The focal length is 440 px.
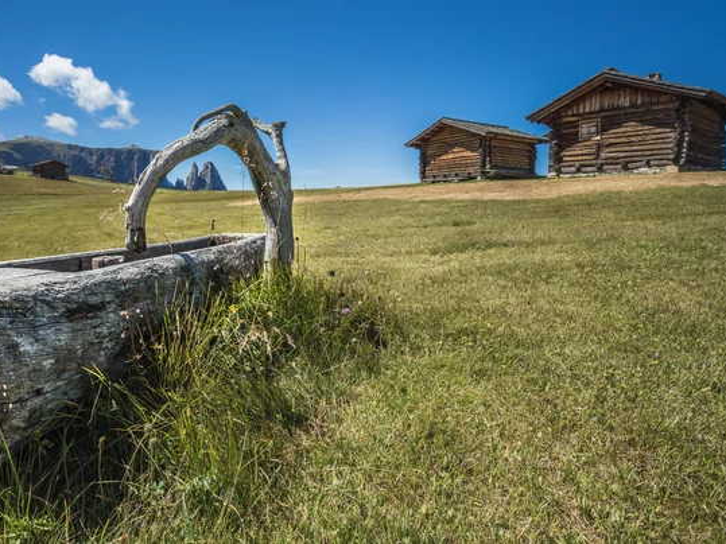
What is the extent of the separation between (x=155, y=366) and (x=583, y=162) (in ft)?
88.5

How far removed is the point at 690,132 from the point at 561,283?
21619mm

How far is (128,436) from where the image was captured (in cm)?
240

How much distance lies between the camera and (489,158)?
30.2 metres

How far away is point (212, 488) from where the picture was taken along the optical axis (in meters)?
2.04

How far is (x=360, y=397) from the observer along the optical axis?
292 cm

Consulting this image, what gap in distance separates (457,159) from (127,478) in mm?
32037

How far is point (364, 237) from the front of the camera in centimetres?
1265

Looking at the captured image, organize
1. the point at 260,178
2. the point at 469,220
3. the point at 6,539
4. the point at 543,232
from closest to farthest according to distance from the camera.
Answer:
the point at 6,539
the point at 260,178
the point at 543,232
the point at 469,220

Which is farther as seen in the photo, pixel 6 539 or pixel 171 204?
pixel 171 204

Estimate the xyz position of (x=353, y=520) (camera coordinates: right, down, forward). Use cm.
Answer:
(-4, 109, 195)

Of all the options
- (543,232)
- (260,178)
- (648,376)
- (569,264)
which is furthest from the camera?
(543,232)

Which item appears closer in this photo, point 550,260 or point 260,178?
point 260,178

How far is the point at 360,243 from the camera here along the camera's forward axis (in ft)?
37.9

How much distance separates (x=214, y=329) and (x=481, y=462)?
6.01 feet

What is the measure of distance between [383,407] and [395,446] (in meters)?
0.39

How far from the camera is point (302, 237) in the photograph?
13.3m

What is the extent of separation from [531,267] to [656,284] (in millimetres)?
1704

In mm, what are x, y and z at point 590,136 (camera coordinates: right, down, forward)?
(12384, -7380, 24454)

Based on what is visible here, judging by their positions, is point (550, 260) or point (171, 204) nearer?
point (550, 260)

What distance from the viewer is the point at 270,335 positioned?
3.32 meters

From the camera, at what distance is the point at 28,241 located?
13924mm

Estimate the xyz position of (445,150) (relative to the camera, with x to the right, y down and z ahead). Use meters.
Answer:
(6.03, -8.98, 32.81)
